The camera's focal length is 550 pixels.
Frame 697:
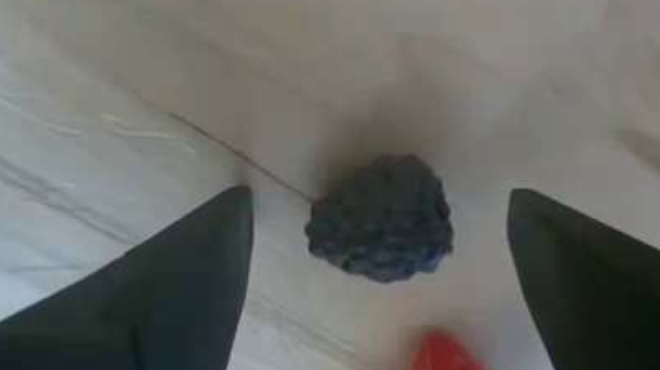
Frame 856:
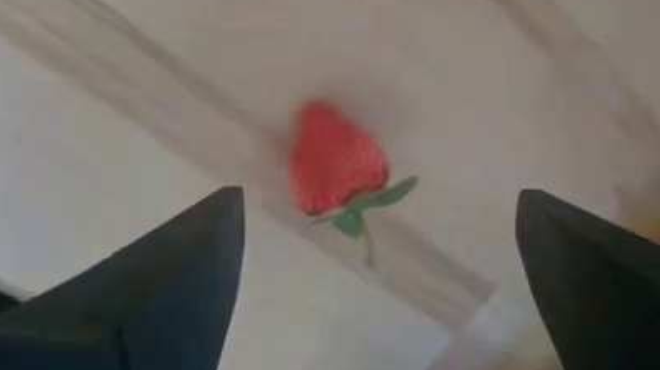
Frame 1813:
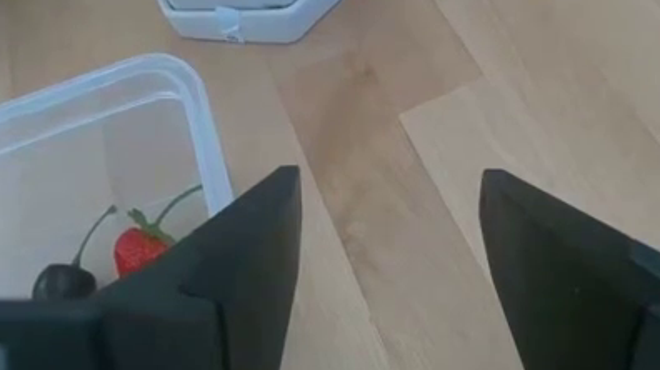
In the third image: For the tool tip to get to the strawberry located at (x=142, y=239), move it 3.7 inches to the left, 2.8 inches down and 3.9 inches forward.
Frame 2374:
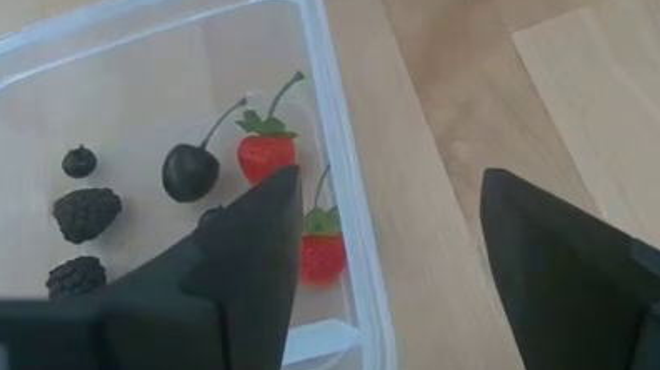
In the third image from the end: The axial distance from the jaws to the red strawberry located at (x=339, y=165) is 2.1 inches.
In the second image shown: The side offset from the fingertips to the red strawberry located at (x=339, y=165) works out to 0.4 inches to the left.
